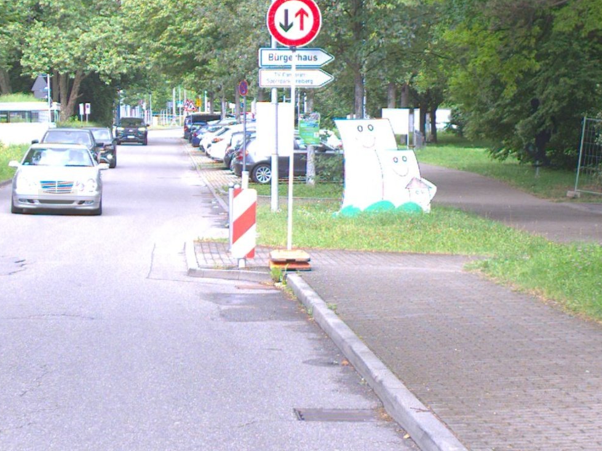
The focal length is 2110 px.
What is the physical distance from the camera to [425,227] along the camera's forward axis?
1306 inches

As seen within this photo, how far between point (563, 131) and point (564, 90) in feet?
3.94

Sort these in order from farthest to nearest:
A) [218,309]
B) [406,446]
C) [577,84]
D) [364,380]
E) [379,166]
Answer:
[577,84], [379,166], [218,309], [364,380], [406,446]

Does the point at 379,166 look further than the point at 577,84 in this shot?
No

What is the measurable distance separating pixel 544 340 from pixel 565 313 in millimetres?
2214

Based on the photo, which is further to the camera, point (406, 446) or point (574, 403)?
point (574, 403)

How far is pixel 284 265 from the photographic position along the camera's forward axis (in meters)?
24.5

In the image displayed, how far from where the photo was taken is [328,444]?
10.7m

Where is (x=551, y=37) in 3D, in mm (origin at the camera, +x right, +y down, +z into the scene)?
(6830, -5114, 57740)

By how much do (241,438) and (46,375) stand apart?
3.06m

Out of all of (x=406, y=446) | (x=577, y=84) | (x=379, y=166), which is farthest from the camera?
(x=577, y=84)

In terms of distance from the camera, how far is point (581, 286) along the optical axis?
1816 centimetres

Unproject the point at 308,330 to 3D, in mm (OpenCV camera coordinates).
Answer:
(60, 851, 17197)

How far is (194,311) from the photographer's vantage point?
18665mm

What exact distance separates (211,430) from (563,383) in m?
2.39

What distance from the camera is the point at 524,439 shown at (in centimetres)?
1021

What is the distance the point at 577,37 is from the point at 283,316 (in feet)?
144

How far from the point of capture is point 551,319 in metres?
16.4

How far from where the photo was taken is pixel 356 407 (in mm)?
12223

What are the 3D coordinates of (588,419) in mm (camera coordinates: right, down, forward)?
(1474, 994, 10926)

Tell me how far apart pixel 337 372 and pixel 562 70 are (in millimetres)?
47982

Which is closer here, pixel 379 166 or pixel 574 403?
pixel 574 403

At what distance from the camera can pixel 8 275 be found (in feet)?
76.4
